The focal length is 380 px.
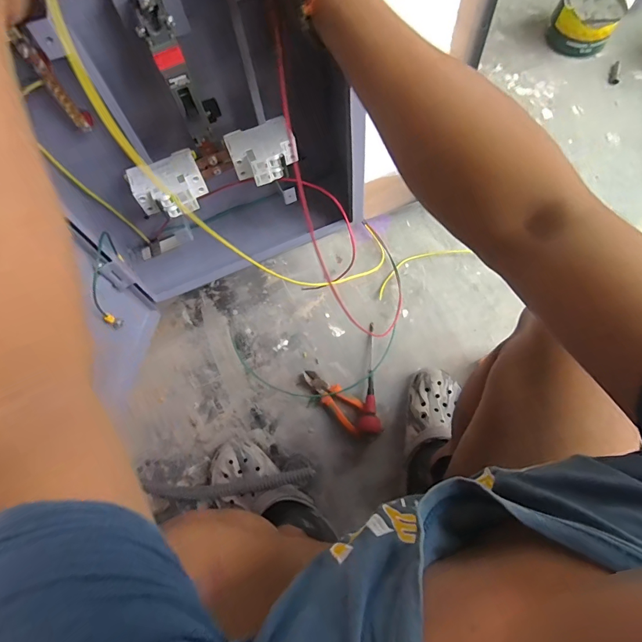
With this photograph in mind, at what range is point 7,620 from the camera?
132 mm

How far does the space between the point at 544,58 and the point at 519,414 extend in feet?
3.555

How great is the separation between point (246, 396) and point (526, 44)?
1.177 meters

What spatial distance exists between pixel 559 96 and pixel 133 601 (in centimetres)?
125.4

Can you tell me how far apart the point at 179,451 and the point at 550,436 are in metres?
0.613

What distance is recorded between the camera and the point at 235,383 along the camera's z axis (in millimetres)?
743

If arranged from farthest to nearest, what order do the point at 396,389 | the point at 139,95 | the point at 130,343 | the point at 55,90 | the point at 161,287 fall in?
the point at 396,389 → the point at 161,287 → the point at 130,343 → the point at 139,95 → the point at 55,90

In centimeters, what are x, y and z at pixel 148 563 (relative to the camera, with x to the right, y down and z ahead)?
(-7.3, 10.3, 16.0)

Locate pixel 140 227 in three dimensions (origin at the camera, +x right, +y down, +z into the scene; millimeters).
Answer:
(-294, -152, 614)

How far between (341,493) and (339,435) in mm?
100

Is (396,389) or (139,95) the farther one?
(396,389)

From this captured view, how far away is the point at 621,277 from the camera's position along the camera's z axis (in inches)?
8.32

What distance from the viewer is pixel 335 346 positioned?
771 millimetres

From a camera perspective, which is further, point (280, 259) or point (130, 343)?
point (280, 259)

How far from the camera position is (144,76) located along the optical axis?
0.432 metres

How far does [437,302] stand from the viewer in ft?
2.643

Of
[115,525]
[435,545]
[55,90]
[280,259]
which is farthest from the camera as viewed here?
[280,259]

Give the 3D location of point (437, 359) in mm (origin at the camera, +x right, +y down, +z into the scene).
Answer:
(241, 79, 775)

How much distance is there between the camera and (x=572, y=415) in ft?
1.090

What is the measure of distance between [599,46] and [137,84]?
3.819ft

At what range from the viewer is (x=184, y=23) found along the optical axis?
379 mm

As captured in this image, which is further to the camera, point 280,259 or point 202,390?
point 280,259

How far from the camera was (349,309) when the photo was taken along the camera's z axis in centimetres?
78.6
